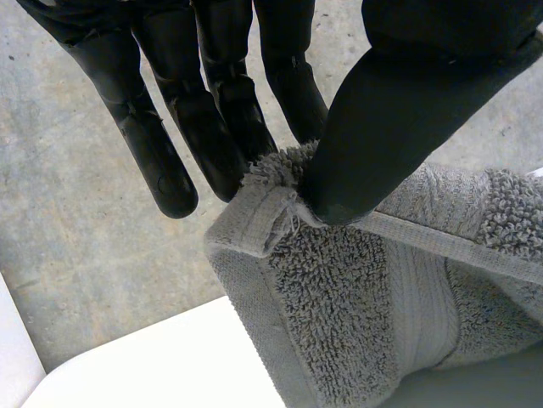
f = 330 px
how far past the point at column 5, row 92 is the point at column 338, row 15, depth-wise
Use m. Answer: 0.12 m
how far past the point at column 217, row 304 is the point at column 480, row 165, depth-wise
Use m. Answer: 0.16 m
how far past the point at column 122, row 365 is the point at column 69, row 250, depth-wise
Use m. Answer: 0.09 m
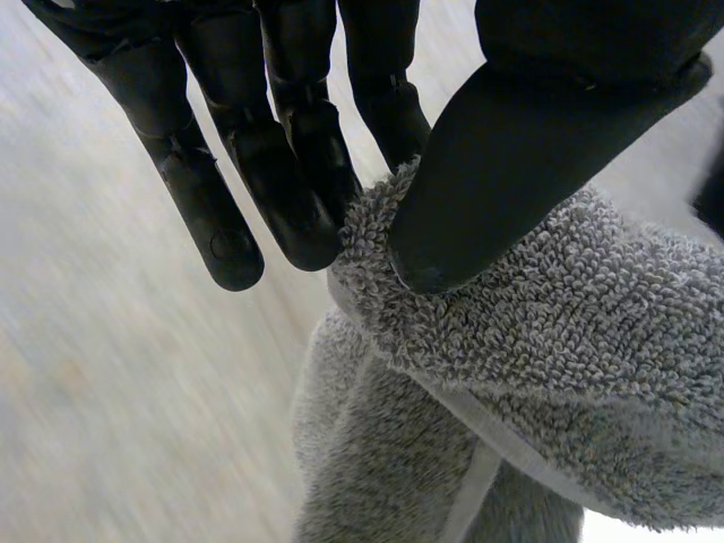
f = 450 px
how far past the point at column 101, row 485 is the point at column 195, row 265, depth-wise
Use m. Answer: 0.09 m
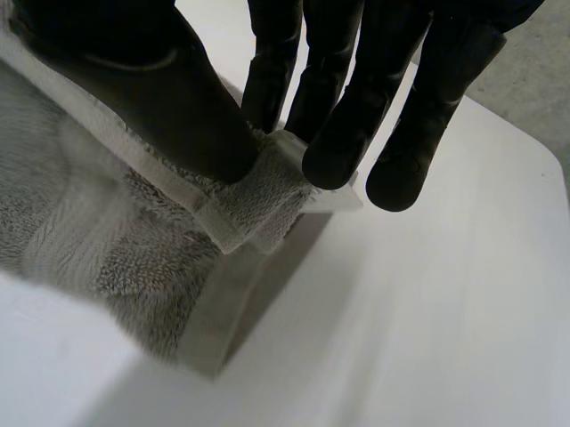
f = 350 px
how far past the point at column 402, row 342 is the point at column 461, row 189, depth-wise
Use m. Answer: 0.14 m
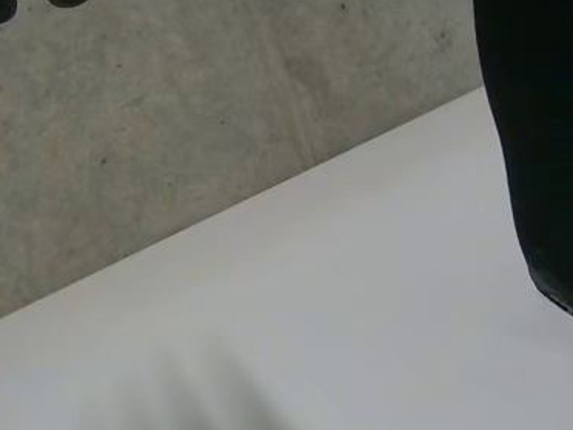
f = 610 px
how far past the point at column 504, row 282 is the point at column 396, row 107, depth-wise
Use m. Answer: 0.39 m
